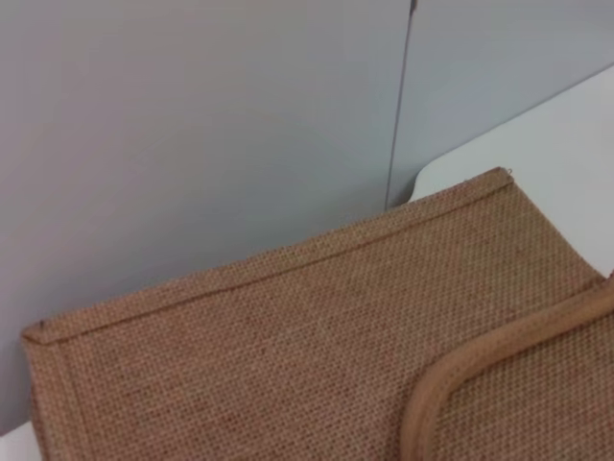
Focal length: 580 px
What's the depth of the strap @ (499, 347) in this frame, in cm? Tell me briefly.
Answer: The estimated depth of the strap @ (499, 347) from the camera is 24.3 centimeters.
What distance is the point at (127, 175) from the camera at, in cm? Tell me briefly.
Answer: Measured from the camera, the point at (127, 175) is 25.1 centimeters away.
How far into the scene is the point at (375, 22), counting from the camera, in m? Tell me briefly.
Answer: Measured from the camera, the point at (375, 22) is 0.310 meters away.
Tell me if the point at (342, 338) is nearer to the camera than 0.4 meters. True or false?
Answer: true
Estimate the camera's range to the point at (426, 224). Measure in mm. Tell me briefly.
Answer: From the lens, the point at (426, 224) is about 294 millimeters away.
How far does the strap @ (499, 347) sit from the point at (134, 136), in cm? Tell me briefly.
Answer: The straight-line distance between the point at (134, 136) and the strap @ (499, 347) is 17.4 centimeters.
